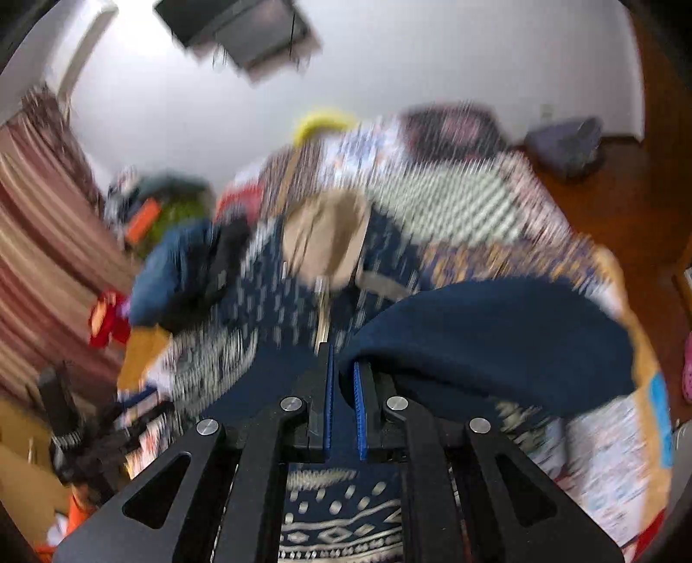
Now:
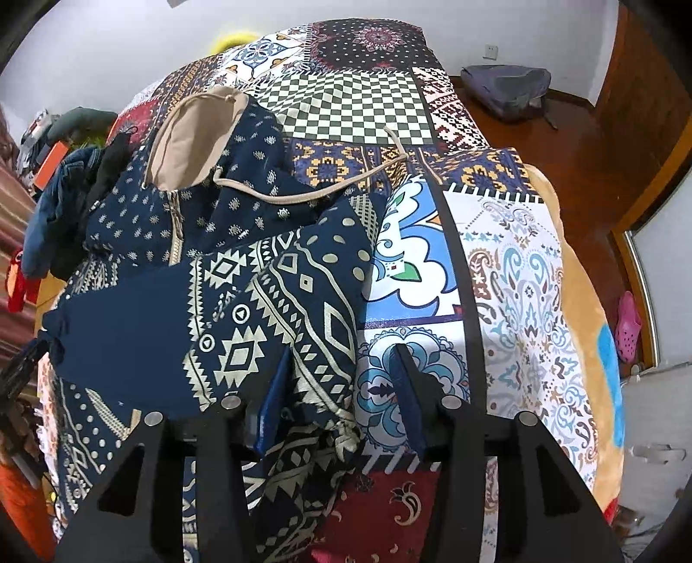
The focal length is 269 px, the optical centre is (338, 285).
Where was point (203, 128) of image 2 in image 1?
[338, 233]
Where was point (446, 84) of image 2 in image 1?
[526, 170]
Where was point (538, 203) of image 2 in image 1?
[609, 283]
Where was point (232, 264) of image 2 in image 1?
hidden
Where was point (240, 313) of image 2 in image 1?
hidden
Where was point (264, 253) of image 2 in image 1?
hidden
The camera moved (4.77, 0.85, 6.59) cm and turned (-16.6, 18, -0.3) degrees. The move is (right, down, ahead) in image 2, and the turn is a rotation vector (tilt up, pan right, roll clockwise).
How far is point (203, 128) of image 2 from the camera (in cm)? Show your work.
In image 1: (338, 233)
Lens distortion: too large to triangulate
Depth: about 23.1 cm
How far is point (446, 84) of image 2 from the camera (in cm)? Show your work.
In image 1: (526, 170)
Lens distortion: too large to triangulate
Depth: about 32.7 cm
